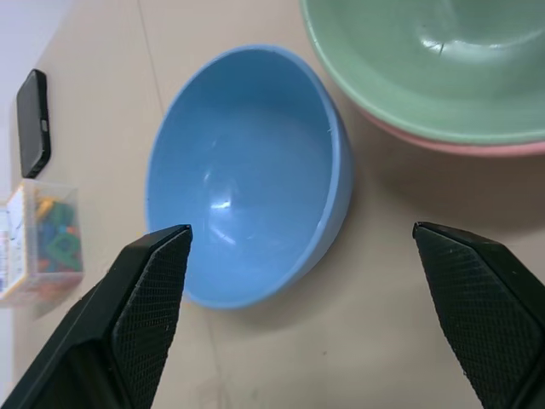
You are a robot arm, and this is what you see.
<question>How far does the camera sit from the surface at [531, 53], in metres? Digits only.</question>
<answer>0.138</answer>
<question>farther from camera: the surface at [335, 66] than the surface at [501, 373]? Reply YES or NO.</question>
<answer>YES.</answer>
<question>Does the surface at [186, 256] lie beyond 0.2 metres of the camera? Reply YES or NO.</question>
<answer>NO.</answer>
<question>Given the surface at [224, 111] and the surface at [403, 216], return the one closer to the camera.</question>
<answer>surface at [403, 216]</answer>
